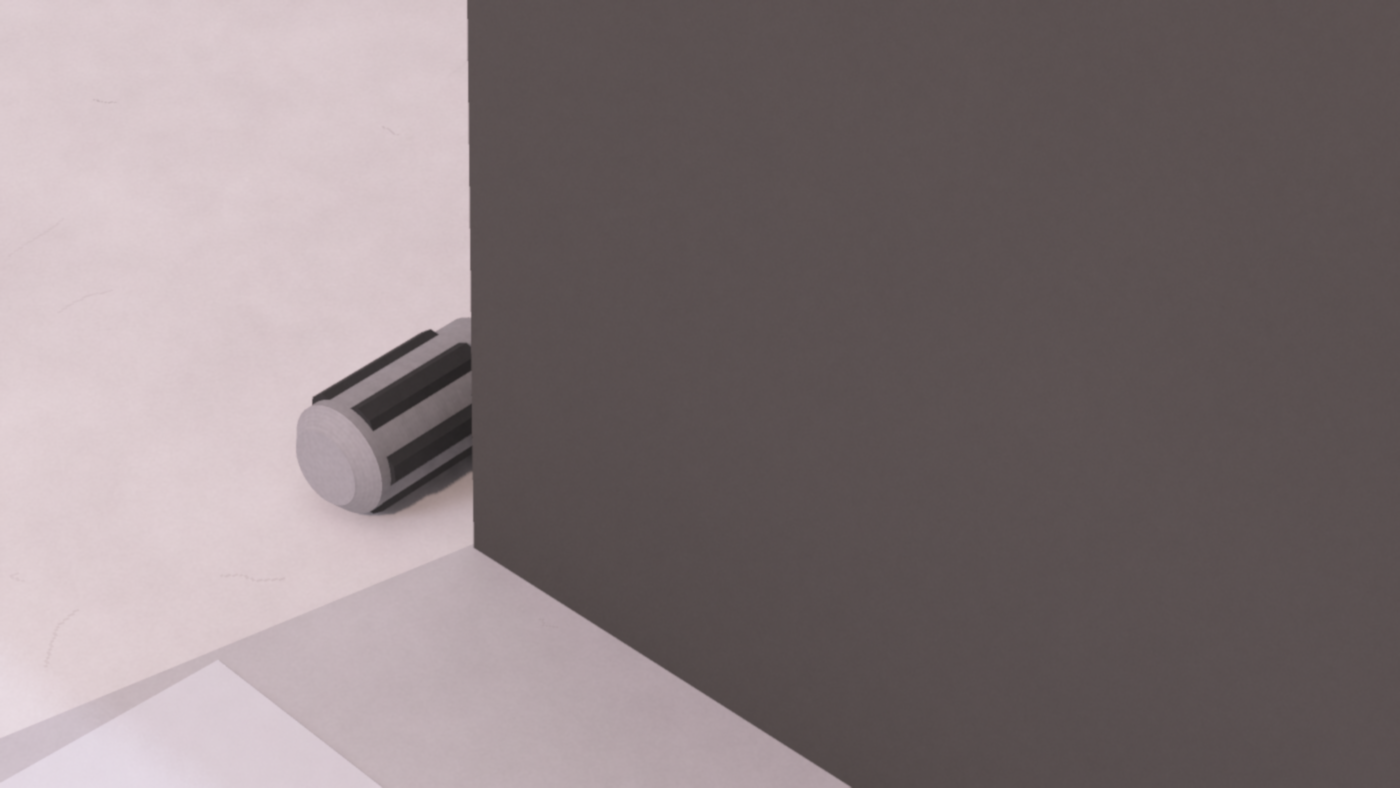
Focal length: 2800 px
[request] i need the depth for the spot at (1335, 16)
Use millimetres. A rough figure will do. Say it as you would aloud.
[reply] two hundred ninety-two millimetres
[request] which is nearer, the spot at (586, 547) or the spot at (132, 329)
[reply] the spot at (586, 547)
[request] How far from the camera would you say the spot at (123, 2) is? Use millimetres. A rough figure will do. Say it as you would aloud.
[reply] five hundred ninety-five millimetres
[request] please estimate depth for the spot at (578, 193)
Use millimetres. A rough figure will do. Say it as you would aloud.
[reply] three hundred ninety millimetres
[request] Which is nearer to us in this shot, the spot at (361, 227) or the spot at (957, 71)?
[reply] the spot at (957, 71)
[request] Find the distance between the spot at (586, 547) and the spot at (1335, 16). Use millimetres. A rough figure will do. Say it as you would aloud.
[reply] one hundred sixty-nine millimetres
